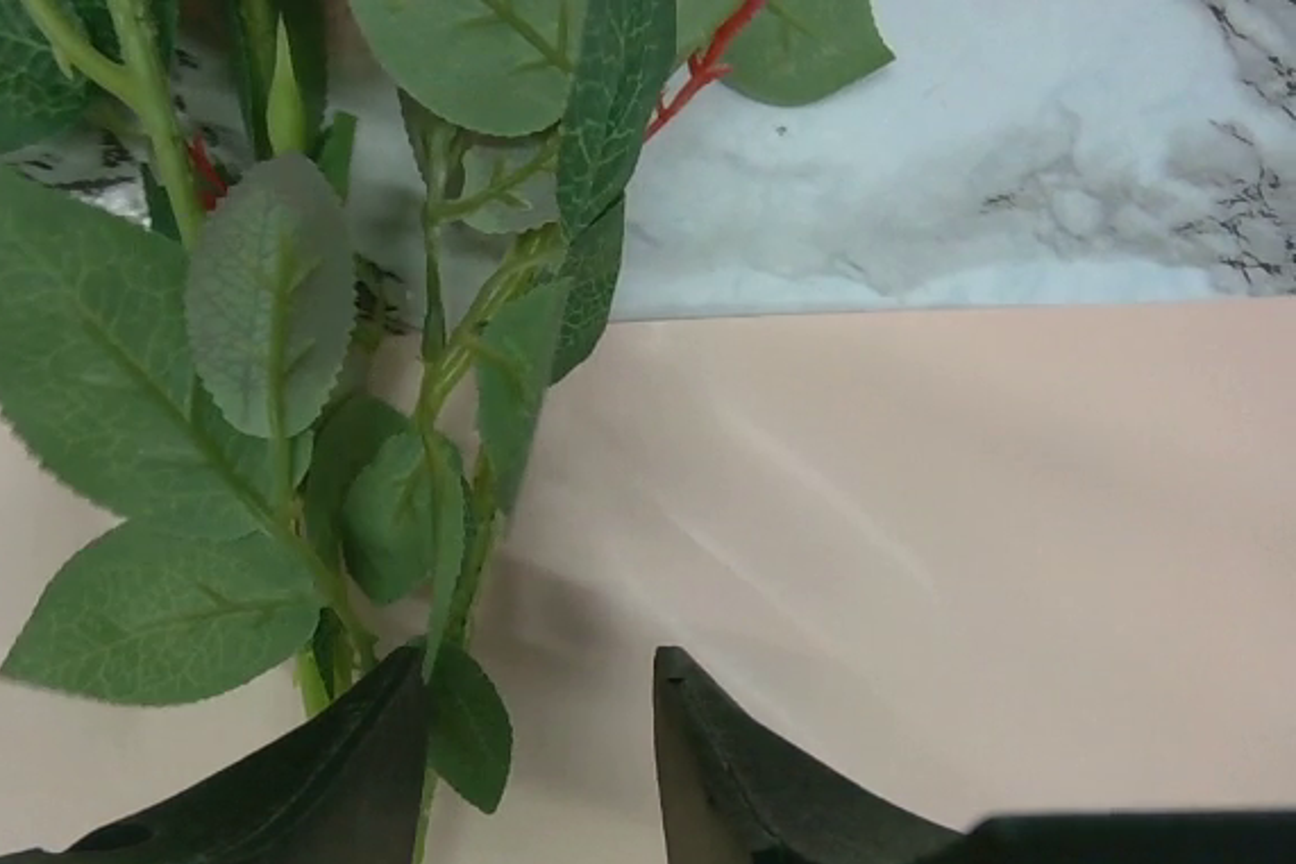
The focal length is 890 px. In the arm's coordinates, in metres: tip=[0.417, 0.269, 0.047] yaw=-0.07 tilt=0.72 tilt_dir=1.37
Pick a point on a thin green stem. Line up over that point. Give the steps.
Thin green stem: at (144, 85)
Where the gripper would land: (528, 626)
Error right in the picture ≈ -0.059 m
Error up in the picture ≈ 0.093 m
Picture right, in the arm's axes = (cos(yaw), sin(yaw)) = (cos(-0.07), sin(-0.07)) = (0.998, -0.070)
Picture up, in the arm's axes = (-sin(yaw), cos(yaw)) = (0.070, 0.998)
Move = error right × picture right + error up × picture up = -0.059 × (0.998, -0.070) + 0.093 × (0.070, 0.998) = (-0.052, 0.097) m
Goal = tip + move = (0.417, 0.269) + (-0.052, 0.097) = (0.365, 0.366) m
Distance to move = √((-0.052)² + 0.097²) = 0.110 m
Lined up before moving (within 0.02 m)? 0.110 ≥ 0.02, so no
